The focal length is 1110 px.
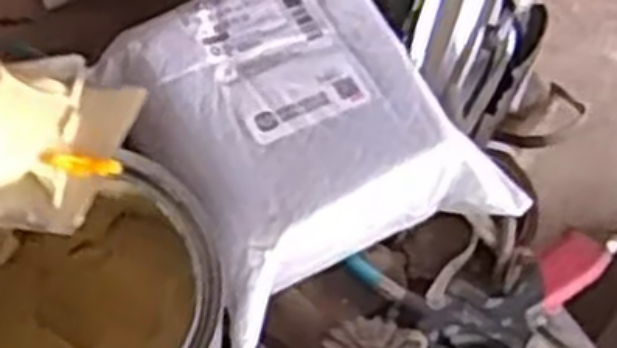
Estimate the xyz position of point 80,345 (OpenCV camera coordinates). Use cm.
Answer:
(-13.9, 10.5, 66.5)

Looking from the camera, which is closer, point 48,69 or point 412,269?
point 48,69

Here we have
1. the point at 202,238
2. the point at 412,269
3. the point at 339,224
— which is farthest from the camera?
the point at 412,269

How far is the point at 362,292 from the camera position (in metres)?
0.71

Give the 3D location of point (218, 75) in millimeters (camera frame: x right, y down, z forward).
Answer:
(-53, -57, 642)

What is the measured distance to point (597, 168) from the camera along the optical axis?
156.2 cm

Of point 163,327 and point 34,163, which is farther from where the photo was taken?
point 163,327

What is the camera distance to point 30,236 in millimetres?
657

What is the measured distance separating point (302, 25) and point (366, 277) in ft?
0.54

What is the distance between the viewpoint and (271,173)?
2.006 feet

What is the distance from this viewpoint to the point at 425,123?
0.64 m

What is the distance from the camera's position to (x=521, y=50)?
1.29m

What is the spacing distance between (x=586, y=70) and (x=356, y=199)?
107.5 cm

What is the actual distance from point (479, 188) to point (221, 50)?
17.5 cm

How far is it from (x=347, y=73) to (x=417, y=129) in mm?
53

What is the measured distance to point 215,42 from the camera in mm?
651

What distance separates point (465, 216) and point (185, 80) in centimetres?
21.3

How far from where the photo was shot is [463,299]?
70.4 centimetres

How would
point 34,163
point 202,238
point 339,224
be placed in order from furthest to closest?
point 339,224 → point 202,238 → point 34,163

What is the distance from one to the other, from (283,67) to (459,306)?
0.605ft

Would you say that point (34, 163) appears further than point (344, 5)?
No

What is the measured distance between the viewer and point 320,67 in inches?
25.63

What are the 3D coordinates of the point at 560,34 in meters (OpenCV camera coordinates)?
(0.357, -0.198, 1.628)
